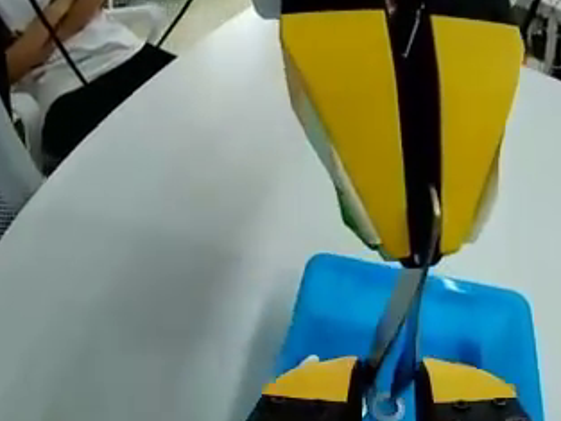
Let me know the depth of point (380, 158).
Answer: 6.3 cm
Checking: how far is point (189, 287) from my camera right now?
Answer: 23.2 cm
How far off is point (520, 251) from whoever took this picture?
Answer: 26.0 cm
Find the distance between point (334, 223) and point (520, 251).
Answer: 15.5 cm
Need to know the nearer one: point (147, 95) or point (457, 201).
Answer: point (457, 201)
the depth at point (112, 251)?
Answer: 24.6 cm
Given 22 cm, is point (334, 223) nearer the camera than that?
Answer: no
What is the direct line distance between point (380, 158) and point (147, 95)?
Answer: 37.5 cm
